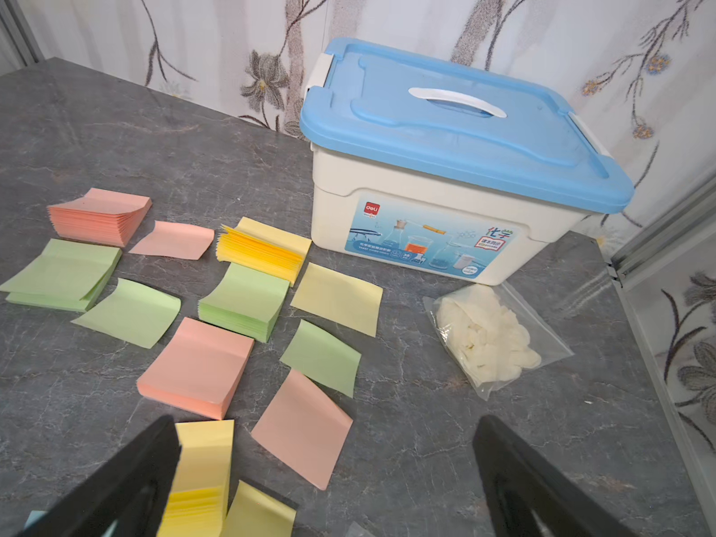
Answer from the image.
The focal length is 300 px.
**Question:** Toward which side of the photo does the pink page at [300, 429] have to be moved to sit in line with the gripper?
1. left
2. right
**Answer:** 2. right

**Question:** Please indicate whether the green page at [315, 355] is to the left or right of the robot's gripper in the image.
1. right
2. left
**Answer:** 2. left

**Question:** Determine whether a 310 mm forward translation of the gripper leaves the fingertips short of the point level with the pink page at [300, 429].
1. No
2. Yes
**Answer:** 1. No

